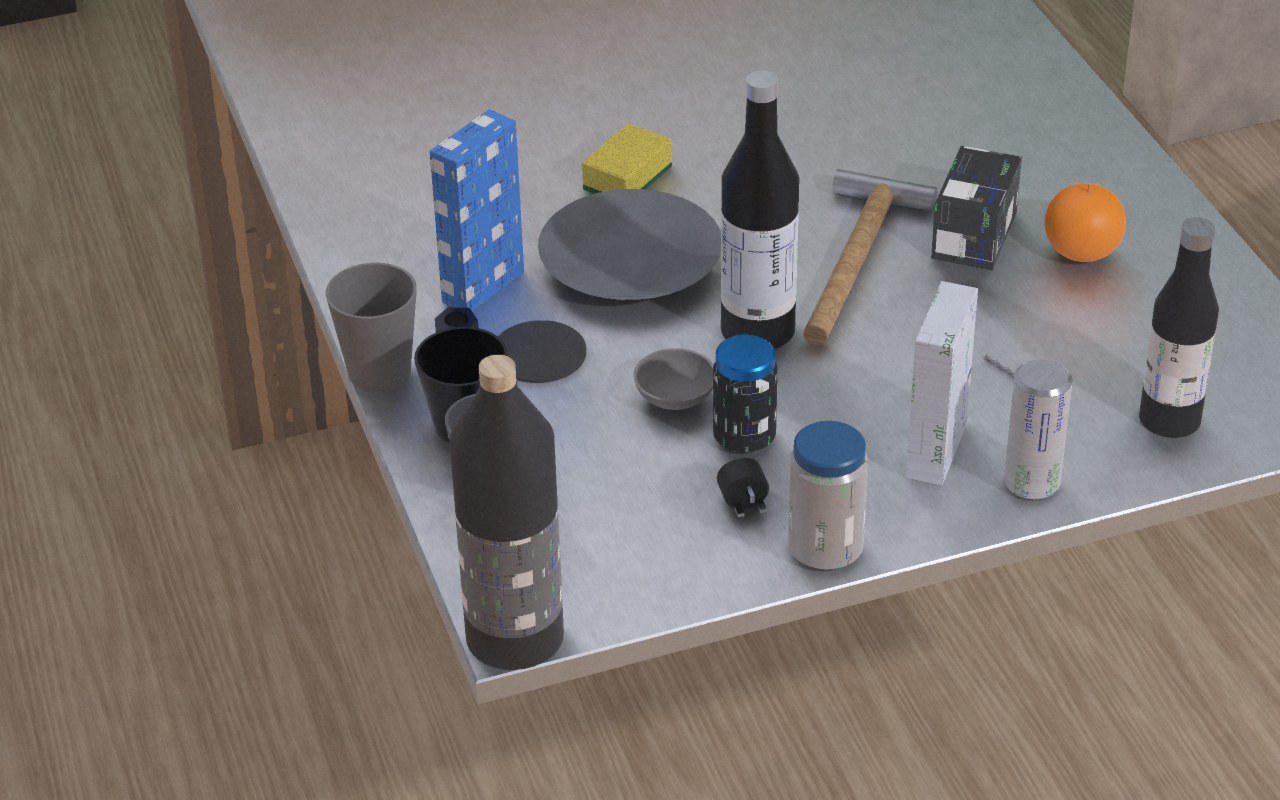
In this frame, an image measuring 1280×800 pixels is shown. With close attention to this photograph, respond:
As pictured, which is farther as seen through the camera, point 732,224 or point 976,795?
point 976,795

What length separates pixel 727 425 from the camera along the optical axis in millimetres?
2524

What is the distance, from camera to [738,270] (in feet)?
8.552

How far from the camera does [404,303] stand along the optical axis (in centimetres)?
262.2

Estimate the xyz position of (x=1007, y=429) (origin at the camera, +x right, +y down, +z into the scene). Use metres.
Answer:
(0.357, 0.029, 2.567)

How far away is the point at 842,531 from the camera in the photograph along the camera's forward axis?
2.386m

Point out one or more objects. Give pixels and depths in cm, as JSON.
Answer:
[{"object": "bowl", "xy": [674, 378], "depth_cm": 262.7}]

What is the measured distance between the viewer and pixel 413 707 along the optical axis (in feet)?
11.409

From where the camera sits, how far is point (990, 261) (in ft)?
9.032

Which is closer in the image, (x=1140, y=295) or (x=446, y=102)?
(x=1140, y=295)

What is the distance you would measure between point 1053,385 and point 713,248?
1.597ft

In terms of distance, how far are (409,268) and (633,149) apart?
28.7cm

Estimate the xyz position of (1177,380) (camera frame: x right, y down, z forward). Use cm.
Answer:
(51.0, -1.9, 250.7)

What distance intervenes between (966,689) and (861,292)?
3.021 ft

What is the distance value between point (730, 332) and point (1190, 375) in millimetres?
462

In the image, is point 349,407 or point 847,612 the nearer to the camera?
point 847,612

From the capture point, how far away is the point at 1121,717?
135.58 inches

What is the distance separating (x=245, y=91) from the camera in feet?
9.974
